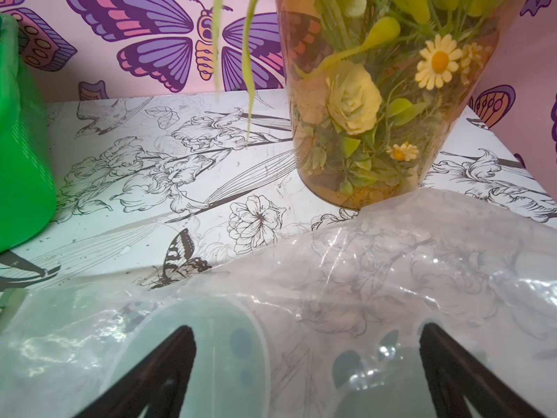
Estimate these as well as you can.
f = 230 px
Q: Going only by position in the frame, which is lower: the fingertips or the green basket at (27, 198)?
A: the fingertips
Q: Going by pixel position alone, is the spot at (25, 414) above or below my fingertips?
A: below
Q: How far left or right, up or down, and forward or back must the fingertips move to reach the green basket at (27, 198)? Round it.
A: left 24 cm, then up 0 cm, then forward 11 cm
